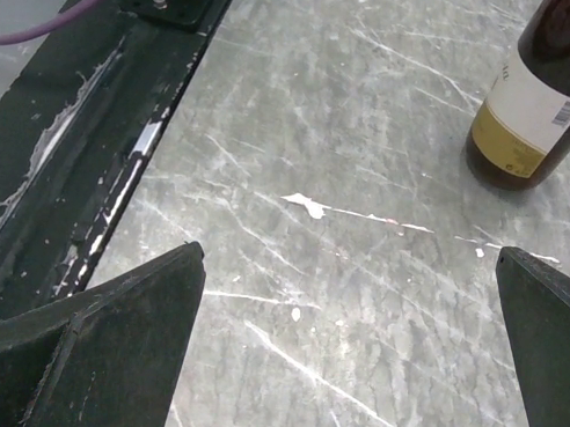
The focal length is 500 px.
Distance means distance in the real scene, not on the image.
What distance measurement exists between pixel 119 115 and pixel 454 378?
1.031 feet

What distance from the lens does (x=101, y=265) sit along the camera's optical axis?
1.157ft

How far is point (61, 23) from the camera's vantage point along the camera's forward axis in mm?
439

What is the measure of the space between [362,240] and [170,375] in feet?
0.801

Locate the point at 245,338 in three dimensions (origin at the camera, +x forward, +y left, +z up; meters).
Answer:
(0.328, 0.024, -0.079)

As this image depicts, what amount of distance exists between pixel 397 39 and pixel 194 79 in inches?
7.61

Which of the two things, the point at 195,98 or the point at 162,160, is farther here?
the point at 195,98

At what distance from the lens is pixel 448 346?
0.325 meters

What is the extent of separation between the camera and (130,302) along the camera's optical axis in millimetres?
113

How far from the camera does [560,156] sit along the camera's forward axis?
34.2 centimetres

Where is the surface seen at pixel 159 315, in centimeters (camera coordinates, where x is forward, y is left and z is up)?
(12.7, 2.9, -2.4)

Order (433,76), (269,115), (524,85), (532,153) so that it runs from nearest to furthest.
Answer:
1. (524,85)
2. (532,153)
3. (269,115)
4. (433,76)

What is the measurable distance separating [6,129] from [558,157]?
405 mm

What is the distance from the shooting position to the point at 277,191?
15.04 inches

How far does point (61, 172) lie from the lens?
1.260ft

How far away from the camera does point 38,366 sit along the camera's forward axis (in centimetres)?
8.5

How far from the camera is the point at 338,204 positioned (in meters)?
0.377

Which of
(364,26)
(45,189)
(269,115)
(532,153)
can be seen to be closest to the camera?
(532,153)

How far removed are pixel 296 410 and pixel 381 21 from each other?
0.362m

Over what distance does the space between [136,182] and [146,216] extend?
0.102ft

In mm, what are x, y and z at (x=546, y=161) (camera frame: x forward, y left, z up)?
(341, -190, 38)

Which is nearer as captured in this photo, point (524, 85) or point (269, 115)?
point (524, 85)
